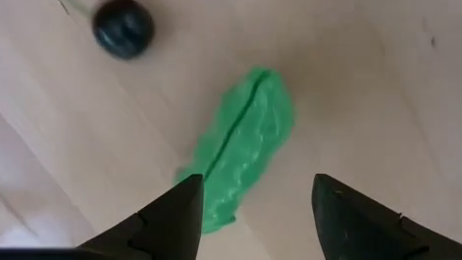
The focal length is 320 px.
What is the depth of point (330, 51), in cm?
12.3
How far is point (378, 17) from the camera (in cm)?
11.5
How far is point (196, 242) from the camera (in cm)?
8.6
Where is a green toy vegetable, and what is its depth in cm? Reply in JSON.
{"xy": [240, 141], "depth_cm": 12.6}
